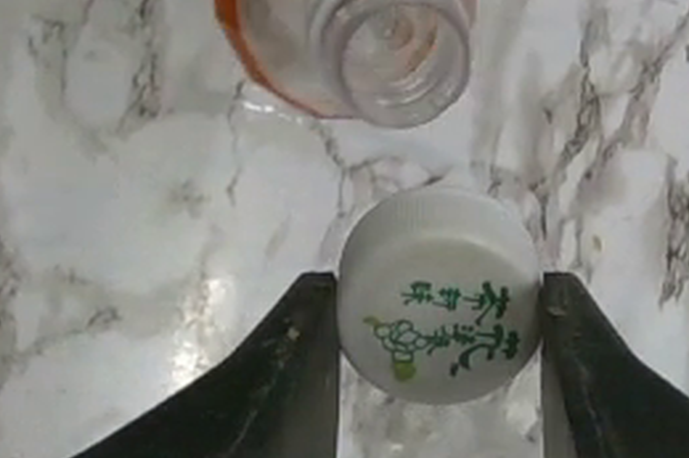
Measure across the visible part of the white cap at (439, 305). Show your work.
Physical size ≈ 3.1 cm
Opposite edges: (439, 186), (439, 403)
Size in pixels = 403 − 186 = 217 px
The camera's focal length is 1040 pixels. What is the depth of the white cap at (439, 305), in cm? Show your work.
Distance from the camera = focal length × physical size / size in pixels = 1040 × 3.1 / 217 = 14.9 cm
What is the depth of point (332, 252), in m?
0.464
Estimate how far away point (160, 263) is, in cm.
44.0
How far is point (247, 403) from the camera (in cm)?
9.6
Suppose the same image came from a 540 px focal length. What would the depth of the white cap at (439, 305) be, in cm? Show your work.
Distance from the camera = focal length × physical size / size in pixels = 540 × 3.1 / 217 = 7.7 cm
